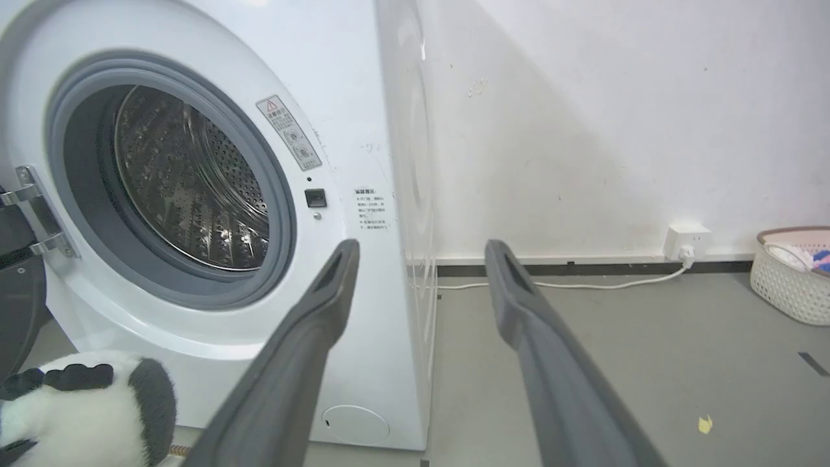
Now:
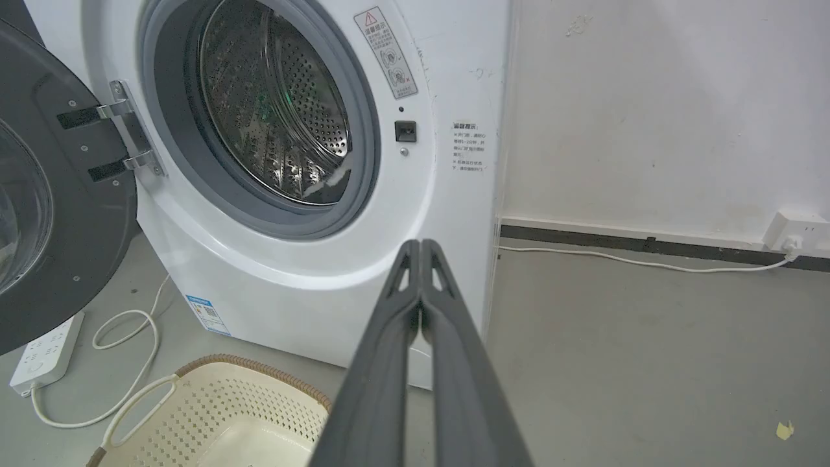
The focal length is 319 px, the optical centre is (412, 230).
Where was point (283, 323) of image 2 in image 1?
[215, 399]
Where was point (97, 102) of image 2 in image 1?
[2, 190]
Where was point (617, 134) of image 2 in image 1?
[525, 175]
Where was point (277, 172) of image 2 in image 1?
[205, 239]
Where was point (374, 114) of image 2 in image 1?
[285, 185]
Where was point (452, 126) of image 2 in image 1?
[354, 192]
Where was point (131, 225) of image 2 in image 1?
[40, 313]
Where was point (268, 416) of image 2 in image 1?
out of view
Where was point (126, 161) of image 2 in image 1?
[33, 246]
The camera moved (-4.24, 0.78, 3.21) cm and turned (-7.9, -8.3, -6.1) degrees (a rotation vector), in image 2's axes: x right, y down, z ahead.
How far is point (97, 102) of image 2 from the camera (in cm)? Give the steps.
In image 1: (2, 190)
Lens distortion: too large to triangulate
Depth ≈ 40.6 cm
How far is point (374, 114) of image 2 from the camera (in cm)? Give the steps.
In image 1: (285, 185)
Lens distortion: small
Without the rotation = (285, 185) rotated by (7.9, 8.3, 6.1) degrees = (340, 131)
Parallax in x = 340 - 374 = -34 px
Pixels from centre = 340 - 412 = -72 px
Depth = (focal length · move right - pixels from centre · move ahead) / parallax = (319 · (-4.24) - (-72) · 3.21) / (-34) = (-1352.56 - (-231.12)) / (-34) = -1121.44 / (-34) = 33.0 cm
